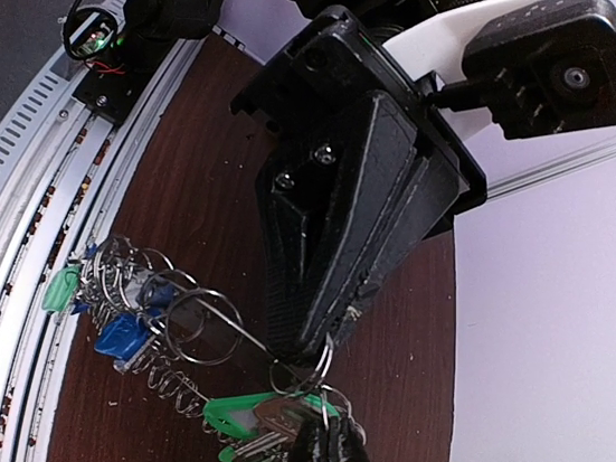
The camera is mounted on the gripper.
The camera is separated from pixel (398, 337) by 62 cm.
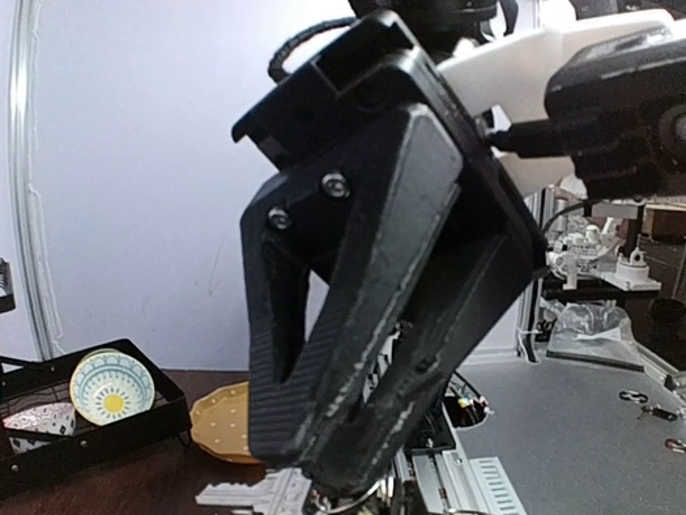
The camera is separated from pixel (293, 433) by 7 cm.
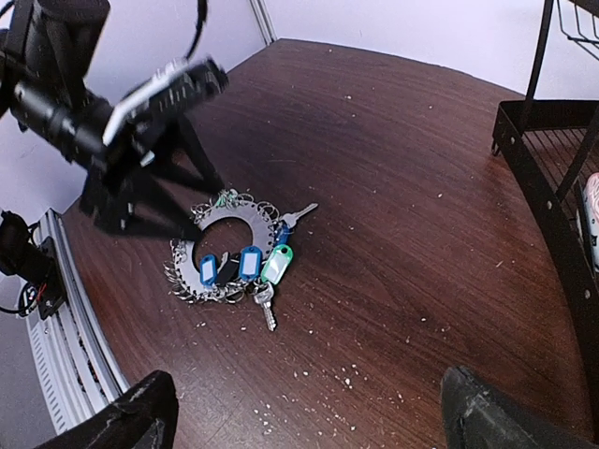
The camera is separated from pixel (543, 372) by 21 cm.
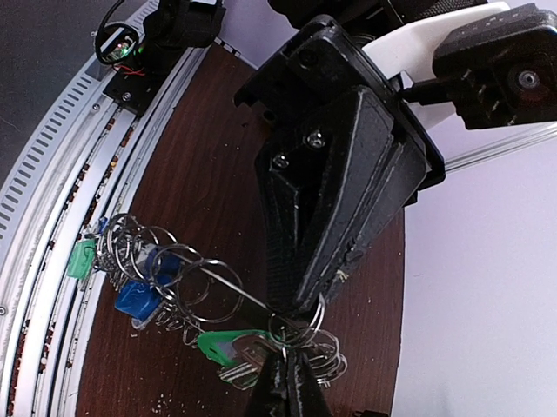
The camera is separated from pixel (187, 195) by 40 cm.
